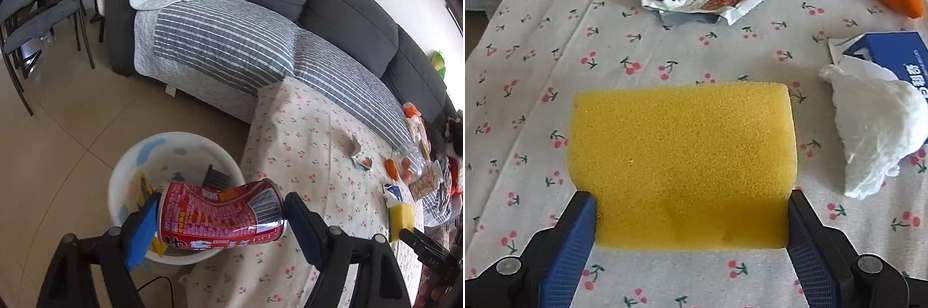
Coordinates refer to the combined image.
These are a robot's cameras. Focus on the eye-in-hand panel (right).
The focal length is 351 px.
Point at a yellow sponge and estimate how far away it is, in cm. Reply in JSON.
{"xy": [682, 163], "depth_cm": 11.3}
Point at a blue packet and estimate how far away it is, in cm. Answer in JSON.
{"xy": [915, 72], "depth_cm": 19.7}
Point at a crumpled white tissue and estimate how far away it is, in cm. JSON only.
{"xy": [881, 128], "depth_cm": 16.4}
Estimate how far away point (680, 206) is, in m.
0.111
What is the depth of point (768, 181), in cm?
10.9
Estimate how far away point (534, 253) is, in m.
0.079
